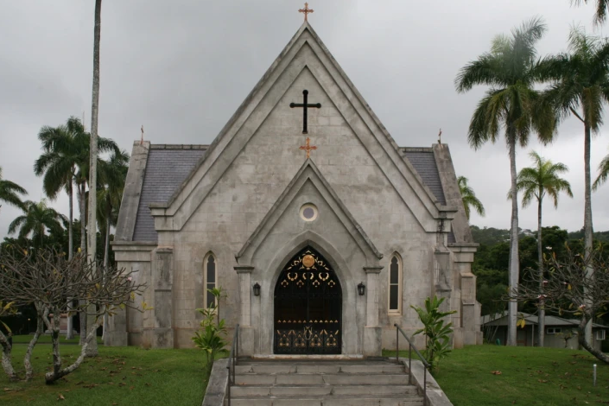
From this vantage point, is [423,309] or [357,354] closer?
[357,354]

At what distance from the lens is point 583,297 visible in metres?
18.1

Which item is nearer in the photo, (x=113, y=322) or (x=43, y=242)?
(x=113, y=322)

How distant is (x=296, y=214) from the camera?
1874 cm

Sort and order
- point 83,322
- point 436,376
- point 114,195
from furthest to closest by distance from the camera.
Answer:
1. point 114,195
2. point 83,322
3. point 436,376

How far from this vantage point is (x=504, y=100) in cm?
3172

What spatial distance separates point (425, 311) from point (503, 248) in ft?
136

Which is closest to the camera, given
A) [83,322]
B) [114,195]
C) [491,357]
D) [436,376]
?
[436,376]

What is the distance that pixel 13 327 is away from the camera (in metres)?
57.6

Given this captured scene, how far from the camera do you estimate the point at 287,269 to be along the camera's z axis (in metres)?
19.1

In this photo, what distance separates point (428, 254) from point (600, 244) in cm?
587

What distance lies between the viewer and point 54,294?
49.0 feet

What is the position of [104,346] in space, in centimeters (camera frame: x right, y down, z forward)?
(-731, 525, 2212)

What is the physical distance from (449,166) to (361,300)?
10063mm

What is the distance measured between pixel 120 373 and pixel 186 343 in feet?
14.7

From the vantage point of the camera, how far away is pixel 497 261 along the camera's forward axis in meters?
60.3

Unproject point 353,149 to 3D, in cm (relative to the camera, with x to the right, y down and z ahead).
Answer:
(179, -193, 2182)

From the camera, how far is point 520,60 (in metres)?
32.8

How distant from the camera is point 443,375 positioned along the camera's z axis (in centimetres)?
1706

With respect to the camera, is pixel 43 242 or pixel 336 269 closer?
pixel 336 269

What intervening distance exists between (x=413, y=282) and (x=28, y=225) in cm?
5678

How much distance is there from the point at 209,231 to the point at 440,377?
30.3ft

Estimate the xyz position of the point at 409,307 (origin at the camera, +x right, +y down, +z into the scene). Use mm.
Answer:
(3678, 3692, 21117)
